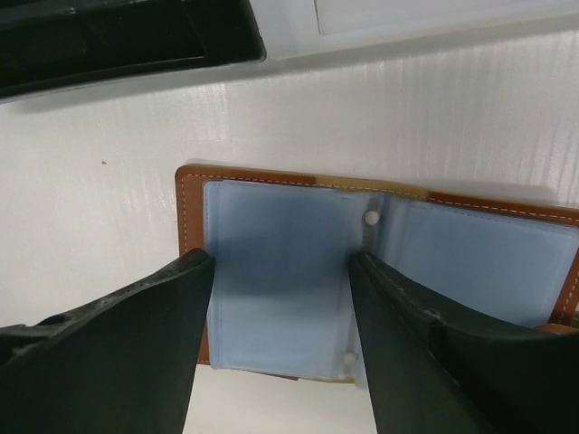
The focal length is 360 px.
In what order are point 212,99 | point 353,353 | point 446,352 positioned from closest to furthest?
point 446,352 < point 212,99 < point 353,353

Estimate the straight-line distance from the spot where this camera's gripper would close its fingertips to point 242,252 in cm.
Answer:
1.7

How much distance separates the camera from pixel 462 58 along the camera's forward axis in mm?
121

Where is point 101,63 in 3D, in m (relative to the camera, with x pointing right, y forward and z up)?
(-0.055, 0.104, 0.045)

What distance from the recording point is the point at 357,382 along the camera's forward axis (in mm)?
171

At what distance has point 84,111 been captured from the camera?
146 millimetres

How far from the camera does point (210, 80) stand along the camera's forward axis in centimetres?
13.5

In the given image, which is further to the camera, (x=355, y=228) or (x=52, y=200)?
(x=52, y=200)

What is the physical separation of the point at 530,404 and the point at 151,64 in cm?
11.4

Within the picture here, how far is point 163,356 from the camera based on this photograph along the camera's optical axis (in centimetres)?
9.2

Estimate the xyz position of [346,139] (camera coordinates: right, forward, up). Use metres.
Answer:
(0.023, 0.136, 0.029)

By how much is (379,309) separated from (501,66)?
3.62 inches

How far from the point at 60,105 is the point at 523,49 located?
177 mm

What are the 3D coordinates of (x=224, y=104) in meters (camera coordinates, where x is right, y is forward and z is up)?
(-0.024, 0.138, 0.043)

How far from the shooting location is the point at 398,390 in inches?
3.53

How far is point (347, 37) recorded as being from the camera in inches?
3.68

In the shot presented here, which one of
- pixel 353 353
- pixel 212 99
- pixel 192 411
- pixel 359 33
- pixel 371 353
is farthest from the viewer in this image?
pixel 192 411

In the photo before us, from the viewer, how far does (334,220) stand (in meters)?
0.141

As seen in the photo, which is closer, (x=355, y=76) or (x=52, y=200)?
(x=355, y=76)

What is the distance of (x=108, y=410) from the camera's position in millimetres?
68

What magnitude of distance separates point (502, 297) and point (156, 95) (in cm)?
15.8

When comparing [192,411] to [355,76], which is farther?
[192,411]

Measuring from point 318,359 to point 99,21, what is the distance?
0.503 feet

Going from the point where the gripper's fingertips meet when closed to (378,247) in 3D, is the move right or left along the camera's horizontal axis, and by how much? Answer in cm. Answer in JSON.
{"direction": "right", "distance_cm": 3.9}

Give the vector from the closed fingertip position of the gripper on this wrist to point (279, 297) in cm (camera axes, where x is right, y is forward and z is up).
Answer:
(-0.1, 0.7, -1.8)

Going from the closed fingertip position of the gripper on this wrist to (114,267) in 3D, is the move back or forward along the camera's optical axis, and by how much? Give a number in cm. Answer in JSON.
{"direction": "forward", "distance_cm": 2.3}

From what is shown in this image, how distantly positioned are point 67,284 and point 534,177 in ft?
0.710
